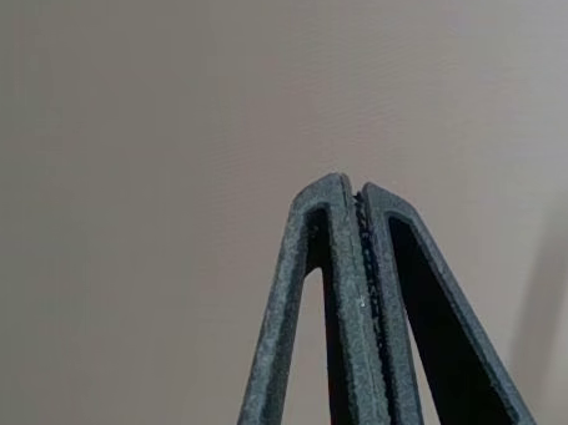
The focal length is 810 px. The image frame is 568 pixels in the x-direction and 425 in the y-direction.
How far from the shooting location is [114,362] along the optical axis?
580mm

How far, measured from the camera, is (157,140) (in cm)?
48.8

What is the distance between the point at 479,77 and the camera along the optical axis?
1.577 ft

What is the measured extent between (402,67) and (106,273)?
0.234 metres

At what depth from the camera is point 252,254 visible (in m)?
0.537

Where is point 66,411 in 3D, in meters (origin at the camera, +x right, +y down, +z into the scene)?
(-0.164, 0.151, 0.605)

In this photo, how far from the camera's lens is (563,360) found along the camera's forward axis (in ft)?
2.004

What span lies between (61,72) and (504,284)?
0.326 meters

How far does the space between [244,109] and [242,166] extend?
38 mm

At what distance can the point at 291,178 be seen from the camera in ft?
1.669

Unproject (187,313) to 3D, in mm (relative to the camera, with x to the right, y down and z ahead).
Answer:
(-67, 70, 560)

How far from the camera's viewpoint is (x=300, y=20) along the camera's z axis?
0.455m

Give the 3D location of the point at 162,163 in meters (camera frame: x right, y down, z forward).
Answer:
(-0.074, -0.029, 0.497)

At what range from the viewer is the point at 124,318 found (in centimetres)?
56.0

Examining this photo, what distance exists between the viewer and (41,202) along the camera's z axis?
0.506 m

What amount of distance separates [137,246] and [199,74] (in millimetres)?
127
